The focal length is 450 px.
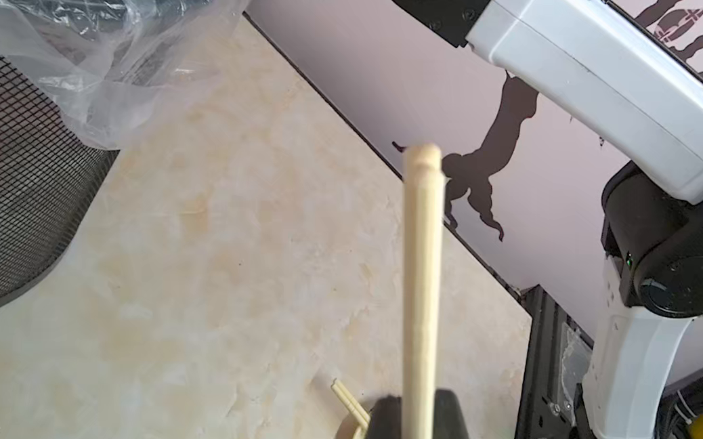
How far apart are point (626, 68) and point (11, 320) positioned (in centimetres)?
42.7

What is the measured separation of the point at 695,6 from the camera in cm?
52.6

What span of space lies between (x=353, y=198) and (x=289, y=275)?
176 millimetres

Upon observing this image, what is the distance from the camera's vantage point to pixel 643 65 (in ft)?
0.713

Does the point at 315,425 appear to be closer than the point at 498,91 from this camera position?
Yes

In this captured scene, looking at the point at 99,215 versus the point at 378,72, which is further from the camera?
the point at 378,72

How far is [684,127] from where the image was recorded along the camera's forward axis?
0.232 m

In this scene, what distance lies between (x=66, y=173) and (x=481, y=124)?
60.3cm

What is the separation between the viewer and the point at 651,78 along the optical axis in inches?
8.69

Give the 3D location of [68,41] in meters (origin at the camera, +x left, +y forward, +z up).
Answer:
(0.100, 0.171, 0.061)

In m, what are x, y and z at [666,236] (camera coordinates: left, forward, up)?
(-0.204, 0.273, -0.010)

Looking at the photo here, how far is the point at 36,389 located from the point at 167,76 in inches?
9.03

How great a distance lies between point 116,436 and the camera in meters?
0.354

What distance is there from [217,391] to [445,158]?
52.2cm

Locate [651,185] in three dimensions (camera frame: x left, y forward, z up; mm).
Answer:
(-214, 300, 22)

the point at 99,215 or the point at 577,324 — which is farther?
the point at 577,324

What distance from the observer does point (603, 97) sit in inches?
9.12

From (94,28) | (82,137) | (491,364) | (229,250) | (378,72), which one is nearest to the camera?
(94,28)

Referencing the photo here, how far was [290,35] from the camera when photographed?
82.2 cm

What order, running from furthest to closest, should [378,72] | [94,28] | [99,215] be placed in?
[378,72] → [99,215] → [94,28]

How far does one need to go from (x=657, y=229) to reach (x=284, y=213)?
395 millimetres

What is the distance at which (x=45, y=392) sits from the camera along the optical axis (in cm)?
34.5

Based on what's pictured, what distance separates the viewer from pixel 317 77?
0.836m
